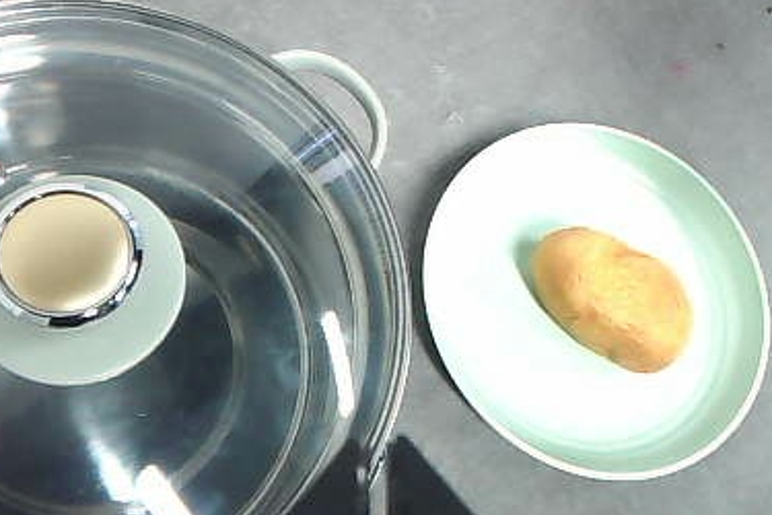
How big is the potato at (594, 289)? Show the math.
Real size: about 9.0 cm
Edges: (534, 259), (688, 336)
Size in the image = sqrt((688 - 534)^2 + (336 - 259)^2) = 172 px
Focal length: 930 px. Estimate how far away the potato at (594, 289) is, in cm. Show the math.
Distance from the camera = focal length * real size / size in the image = 930 * 9.0 / 172 = 48.7 cm
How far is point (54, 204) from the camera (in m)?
0.296
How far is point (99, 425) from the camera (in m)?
0.433
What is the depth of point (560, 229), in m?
0.555
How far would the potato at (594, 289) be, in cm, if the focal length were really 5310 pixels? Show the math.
Distance from the camera = focal length * real size / size in the image = 5310 * 9.0 / 172 = 277.8 cm
